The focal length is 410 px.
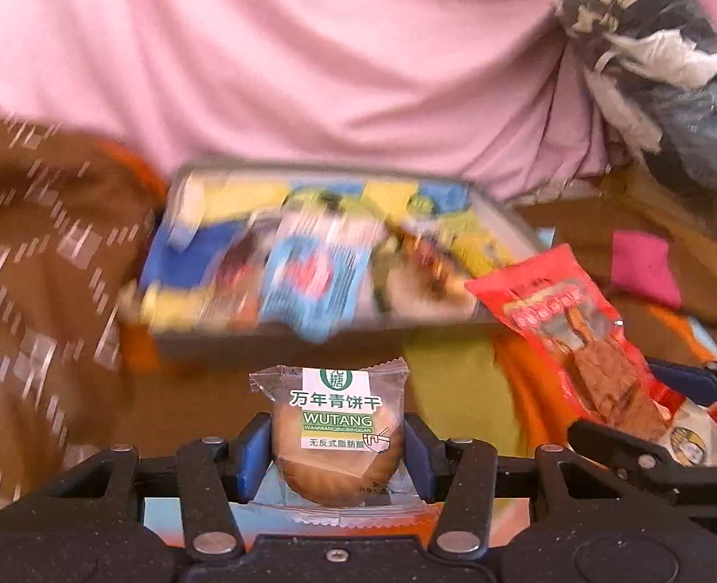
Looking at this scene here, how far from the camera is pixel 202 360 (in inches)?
9.50

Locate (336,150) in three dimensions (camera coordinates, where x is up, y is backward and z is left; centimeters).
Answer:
(15.7, -44.5, 2.3)

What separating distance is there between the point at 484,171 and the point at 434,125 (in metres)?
0.089

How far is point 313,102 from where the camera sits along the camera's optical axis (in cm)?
41.1

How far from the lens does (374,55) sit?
413 millimetres

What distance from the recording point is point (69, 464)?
6.46 inches

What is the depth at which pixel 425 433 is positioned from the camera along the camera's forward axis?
0.123 meters

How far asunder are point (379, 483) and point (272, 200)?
0.344 metres

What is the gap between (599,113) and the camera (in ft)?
1.716

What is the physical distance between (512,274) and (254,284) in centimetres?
16.0

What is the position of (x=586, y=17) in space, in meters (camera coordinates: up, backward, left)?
(0.312, -0.339, -0.257)

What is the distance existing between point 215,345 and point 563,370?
0.633 ft

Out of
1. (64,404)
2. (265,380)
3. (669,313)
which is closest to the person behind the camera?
(265,380)

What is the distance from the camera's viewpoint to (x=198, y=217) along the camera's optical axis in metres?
0.361

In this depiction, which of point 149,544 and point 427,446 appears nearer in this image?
point 149,544

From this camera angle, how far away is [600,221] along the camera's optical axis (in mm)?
385

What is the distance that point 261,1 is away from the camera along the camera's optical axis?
0.356 meters

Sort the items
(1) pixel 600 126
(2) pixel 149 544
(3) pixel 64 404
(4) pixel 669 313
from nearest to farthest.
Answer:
(2) pixel 149 544 → (3) pixel 64 404 → (4) pixel 669 313 → (1) pixel 600 126

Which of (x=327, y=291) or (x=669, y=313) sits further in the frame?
(x=669, y=313)

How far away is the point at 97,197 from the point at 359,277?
19.9 centimetres

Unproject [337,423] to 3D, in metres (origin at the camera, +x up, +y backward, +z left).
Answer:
(-0.044, -0.133, 0.007)

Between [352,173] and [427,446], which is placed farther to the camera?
[352,173]

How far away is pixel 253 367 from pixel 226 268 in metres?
0.077
